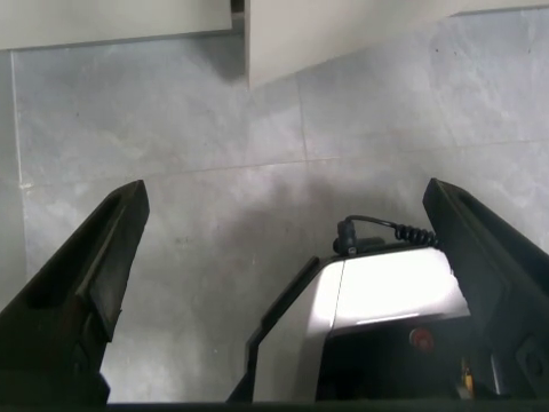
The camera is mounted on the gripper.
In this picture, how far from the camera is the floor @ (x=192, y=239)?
About 0.707 meters.
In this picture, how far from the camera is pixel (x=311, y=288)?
About 0.492 meters.
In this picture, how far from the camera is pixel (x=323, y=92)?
About 0.724 meters.
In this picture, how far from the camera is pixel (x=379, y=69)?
About 0.734 meters.
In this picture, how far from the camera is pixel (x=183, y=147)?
About 0.706 meters.
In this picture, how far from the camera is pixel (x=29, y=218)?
About 0.687 meters.
